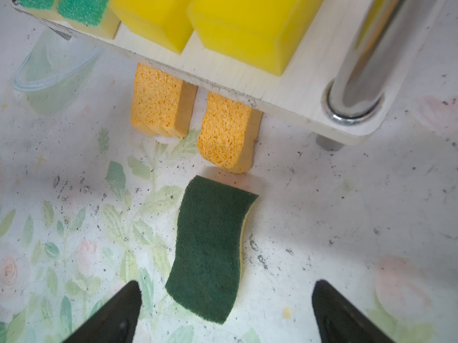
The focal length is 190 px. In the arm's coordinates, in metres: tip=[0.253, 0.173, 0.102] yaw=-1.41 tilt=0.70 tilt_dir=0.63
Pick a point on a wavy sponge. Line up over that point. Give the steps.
Wavy sponge: at (164, 95)
Going straight down, the gripper lands at: (261, 252)
Error right in the image ≈ -0.093 m
Error up in the image ≈ 0.151 m
Image right, in the arm's axes = (cos(yaw), sin(yaw)) = (cos(-1.41), sin(-1.41)) = (0.160, -0.987)
Image up, in the arm's axes = (-sin(yaw), cos(yaw)) = (0.987, 0.160)
Move = error right × image right + error up × image up = -0.093 × (0.160, -0.987) + 0.151 × (0.987, 0.160) = (0.134, 0.116) m
Goal = tip + move = (0.253, 0.173) + (0.134, 0.116) = (0.387, 0.289) m
Distance to move = √(0.134² + 0.116²) = 0.177 m
Lined up already (within 0.02 m)? 0.177 ≥ 0.02, so no
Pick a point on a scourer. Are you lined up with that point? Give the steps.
Scourer: at (202, 283)
Going straight down, the gripper lands at: (261, 252)
Error right in the image ≈ -0.050 m
Error up in the image ≈ -0.024 m
Image right, in the arm's axes = (cos(yaw), sin(yaw)) = (cos(-1.41), sin(-1.41)) = (0.160, -0.987)
Image up, in the arm's axes = (-sin(yaw), cos(yaw)) = (0.987, 0.160)
Move = error right × image right + error up × image up = -0.050 × (0.160, -0.987) + (-0.024) × (0.987, 0.160) = (-0.032, 0.046) m
Goal = tip + move = (0.253, 0.173) + (-0.032, 0.046) = (0.221, 0.219) m
Distance to move = √((-0.032)² + 0.046²) = 0.056 m
Lined up (within 0.02 m)? 0.056 ≥ 0.02, so no
